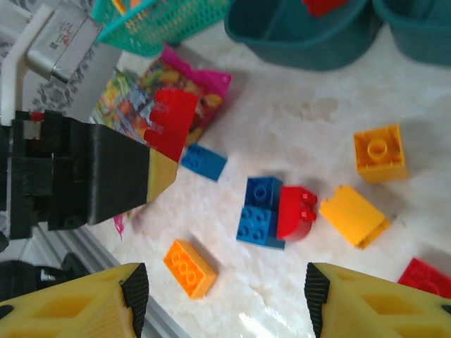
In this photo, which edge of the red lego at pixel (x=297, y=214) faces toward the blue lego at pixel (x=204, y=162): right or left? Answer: left
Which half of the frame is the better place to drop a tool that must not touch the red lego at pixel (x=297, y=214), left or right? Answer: left
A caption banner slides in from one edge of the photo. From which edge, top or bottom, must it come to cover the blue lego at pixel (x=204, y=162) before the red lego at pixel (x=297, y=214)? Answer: top
